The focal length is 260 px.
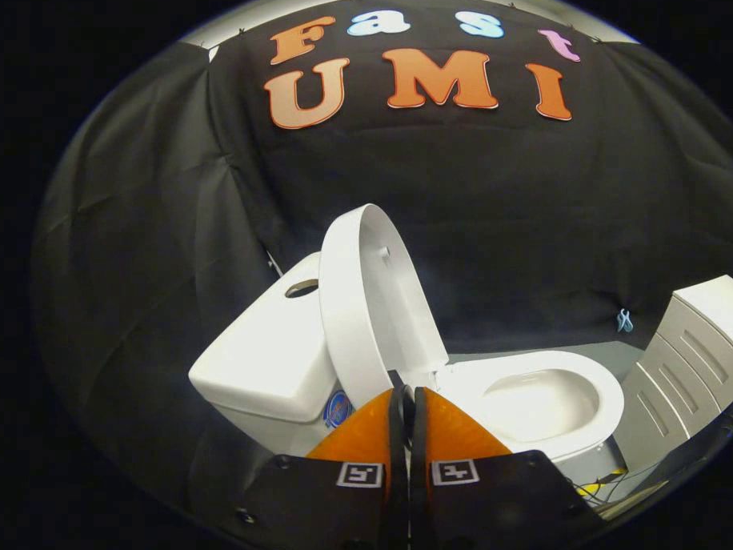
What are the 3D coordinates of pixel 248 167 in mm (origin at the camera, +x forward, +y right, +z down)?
(851, -465, -465)

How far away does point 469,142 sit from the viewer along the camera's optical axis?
72.5 cm

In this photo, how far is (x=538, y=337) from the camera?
1.032m

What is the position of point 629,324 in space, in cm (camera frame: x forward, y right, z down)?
(79.9, 132.2, 27.6)

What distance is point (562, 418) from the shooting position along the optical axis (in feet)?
1.287

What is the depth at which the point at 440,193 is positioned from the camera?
32.53 inches

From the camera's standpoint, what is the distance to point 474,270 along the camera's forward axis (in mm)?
943

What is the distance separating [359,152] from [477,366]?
0.814m

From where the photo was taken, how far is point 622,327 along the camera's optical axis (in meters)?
0.830

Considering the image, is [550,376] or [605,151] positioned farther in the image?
[605,151]

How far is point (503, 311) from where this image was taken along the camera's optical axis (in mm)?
1007

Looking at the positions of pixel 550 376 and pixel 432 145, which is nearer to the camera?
pixel 550 376

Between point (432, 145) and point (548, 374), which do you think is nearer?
point (548, 374)

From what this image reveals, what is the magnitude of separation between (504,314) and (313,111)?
3.939 ft

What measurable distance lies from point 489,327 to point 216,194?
125.6 cm

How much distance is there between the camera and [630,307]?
862 mm

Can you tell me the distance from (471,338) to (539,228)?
0.642m
